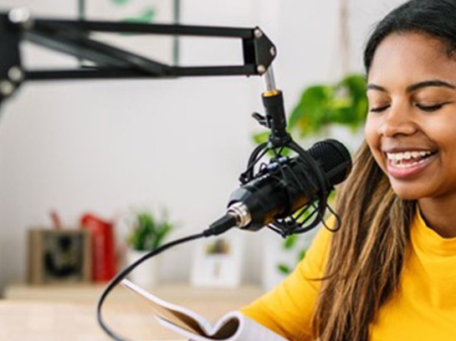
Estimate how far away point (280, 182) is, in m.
1.027
